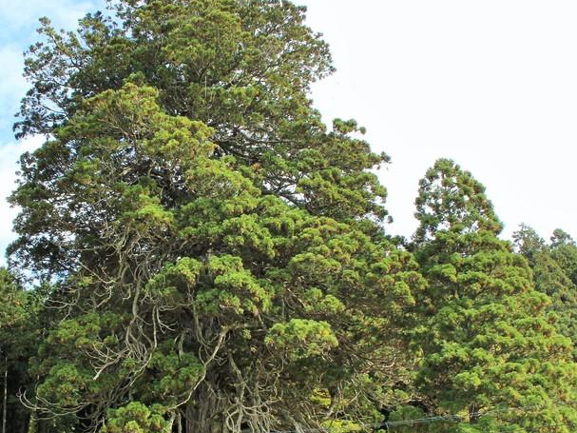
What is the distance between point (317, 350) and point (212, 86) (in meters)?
6.65

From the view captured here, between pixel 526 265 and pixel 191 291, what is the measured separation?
6.73 m

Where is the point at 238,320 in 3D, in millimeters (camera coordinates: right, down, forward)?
(-886, 1816, 12370)

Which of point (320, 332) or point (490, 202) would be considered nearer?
point (320, 332)

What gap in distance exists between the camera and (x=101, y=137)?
13423mm

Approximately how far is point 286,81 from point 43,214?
20.4ft

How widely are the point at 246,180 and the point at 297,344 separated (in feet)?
11.0

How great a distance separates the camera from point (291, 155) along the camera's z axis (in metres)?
15.5

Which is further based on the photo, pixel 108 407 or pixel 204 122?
pixel 204 122

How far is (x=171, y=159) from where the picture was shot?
13.4 meters

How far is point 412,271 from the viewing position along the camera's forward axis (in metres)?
13.3

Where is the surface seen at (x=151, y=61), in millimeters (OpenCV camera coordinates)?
(-3033, -3420, 15777)

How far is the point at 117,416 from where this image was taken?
11.4 m

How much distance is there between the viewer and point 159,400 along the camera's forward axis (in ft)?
40.7

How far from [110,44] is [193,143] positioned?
3965 millimetres

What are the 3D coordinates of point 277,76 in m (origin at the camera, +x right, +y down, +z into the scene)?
(-0.27, -3.12, 16.15)

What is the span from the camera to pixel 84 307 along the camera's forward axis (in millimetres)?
14013

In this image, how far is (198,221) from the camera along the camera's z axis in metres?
12.9

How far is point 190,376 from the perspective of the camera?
12038 mm

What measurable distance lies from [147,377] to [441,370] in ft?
17.8
